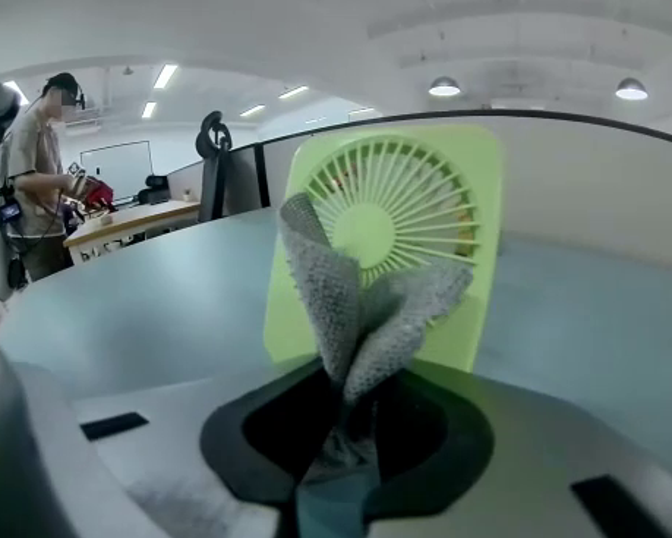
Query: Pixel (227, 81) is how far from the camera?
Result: Looks like 356.1 centimetres.
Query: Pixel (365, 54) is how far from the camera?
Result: Looks like 301.9 centimetres.
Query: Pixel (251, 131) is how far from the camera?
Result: Looks like 611.3 centimetres.
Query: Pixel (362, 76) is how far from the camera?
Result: Looks like 329.2 centimetres.
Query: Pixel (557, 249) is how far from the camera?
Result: Looks like 28.0 centimetres.
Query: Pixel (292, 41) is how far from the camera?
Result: Looks like 208.1 centimetres.
